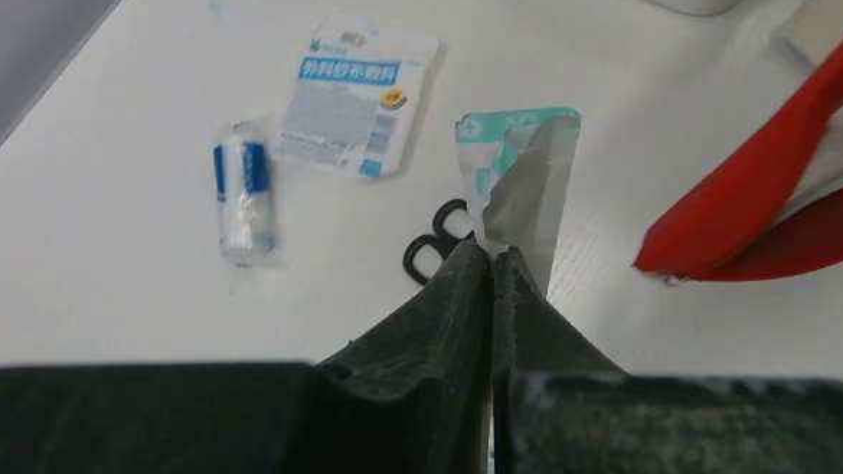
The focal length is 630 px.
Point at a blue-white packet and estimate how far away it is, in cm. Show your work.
Position in the image: (356, 100)
Edges: (333, 173), (378, 27)
Apparent size = sqrt((378 - 333)**2 + (173 - 27)**2) = 153 px
Physical size ~ 10.7 cm
Distance = focal length * physical size / apparent size = 630 * 10.7 / 153 = 44.1 cm
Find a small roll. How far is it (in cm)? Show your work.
Position in the image: (244, 192)
Edges: (239, 125), (250, 265)
Apparent size = sqrt((250 - 239)**2 + (265 - 125)**2) = 140 px
Physical size ~ 9.7 cm
Distance = focal length * physical size / apparent size = 630 * 9.7 / 140 = 43.6 cm
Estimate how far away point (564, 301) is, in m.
0.399
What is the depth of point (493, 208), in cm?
13.4
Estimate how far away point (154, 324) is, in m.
0.436
